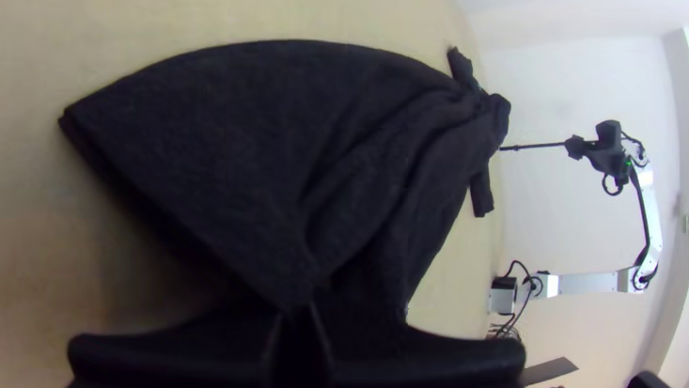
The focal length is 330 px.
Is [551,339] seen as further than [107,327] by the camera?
Yes

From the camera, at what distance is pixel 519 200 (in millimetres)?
1689

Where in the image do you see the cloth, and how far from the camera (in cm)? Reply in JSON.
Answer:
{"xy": [243, 136], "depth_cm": 11.2}

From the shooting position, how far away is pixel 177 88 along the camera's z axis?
3.72 inches

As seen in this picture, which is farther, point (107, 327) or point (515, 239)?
point (515, 239)

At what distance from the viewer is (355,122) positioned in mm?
172

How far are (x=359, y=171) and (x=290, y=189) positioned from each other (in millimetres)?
46

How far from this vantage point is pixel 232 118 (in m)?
0.109

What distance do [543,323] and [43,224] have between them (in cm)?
240.2

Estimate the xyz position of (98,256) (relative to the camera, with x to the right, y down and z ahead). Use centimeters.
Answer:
(-7.5, 1.9, 7.7)

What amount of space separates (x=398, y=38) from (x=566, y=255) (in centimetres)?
189.4

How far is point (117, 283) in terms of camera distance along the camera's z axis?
0.267 ft

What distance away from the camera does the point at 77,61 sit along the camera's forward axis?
7.1 centimetres

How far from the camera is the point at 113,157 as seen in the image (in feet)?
0.254

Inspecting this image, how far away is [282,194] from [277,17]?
9.7cm

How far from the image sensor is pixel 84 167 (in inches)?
2.96

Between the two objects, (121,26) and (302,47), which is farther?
(302,47)

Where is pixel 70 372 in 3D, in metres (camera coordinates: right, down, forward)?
(-0.083, 0.056, 0.062)
